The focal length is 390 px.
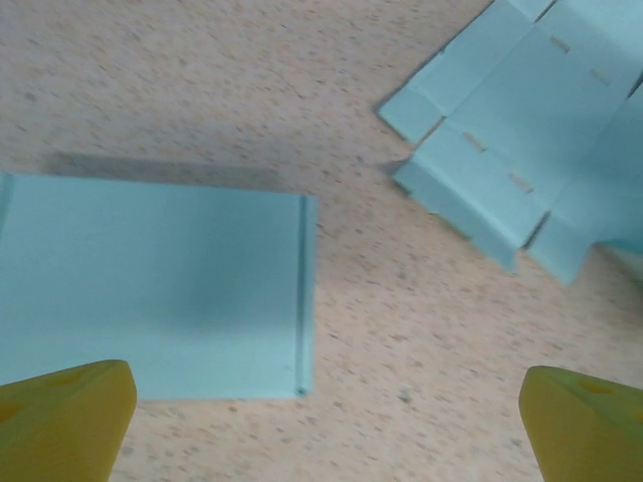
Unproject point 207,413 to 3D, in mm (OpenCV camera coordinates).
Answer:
(-60, 92, 206)

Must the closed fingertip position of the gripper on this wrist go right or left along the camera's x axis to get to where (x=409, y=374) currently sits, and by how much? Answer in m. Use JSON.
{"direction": "right", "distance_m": 0.051}

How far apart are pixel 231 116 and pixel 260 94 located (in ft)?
0.089

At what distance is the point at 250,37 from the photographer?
0.931 feet

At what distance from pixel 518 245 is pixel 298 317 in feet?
0.569

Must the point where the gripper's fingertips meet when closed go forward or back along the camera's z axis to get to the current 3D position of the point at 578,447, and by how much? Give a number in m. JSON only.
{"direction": "back", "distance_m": 0.019}

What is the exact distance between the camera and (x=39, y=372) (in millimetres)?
162

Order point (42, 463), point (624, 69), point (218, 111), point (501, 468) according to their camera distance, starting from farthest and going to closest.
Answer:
point (624, 69)
point (218, 111)
point (501, 468)
point (42, 463)

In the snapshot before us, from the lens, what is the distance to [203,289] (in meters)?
0.184

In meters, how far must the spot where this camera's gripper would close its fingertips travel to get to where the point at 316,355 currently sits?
0.136

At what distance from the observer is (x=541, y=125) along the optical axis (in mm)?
306

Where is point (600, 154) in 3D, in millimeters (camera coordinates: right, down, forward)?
(222, -69, 308)

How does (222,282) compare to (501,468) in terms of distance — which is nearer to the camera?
(222,282)

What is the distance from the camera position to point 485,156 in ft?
0.941

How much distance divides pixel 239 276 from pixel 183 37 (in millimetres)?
191

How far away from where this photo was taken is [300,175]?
10.13 inches

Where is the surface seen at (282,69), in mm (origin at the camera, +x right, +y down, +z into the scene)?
(-28, -123, 280)

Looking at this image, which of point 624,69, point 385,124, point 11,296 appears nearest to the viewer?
point 11,296

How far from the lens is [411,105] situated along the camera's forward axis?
11.37 inches

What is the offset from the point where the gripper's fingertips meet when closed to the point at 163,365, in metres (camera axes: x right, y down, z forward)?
(-0.071, 0.021, 0.078)

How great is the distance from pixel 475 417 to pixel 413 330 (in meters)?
0.061

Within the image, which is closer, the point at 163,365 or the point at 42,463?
the point at 42,463

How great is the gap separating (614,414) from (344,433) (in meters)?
0.171

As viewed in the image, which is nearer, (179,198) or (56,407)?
(56,407)

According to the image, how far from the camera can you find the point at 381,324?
0.237 m

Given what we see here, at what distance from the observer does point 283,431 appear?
0.210 meters

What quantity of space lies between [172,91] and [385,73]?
155mm
